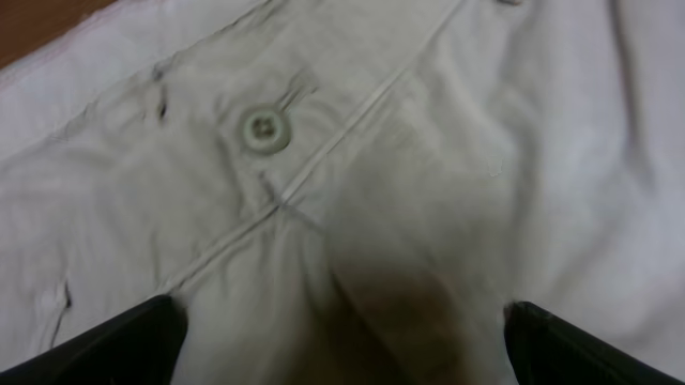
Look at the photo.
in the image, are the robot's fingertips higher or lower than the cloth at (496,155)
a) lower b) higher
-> a)
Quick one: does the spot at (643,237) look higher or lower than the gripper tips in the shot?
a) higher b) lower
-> a)
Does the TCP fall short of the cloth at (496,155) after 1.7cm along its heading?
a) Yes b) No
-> a)
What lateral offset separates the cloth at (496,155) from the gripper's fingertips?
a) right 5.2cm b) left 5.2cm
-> a)
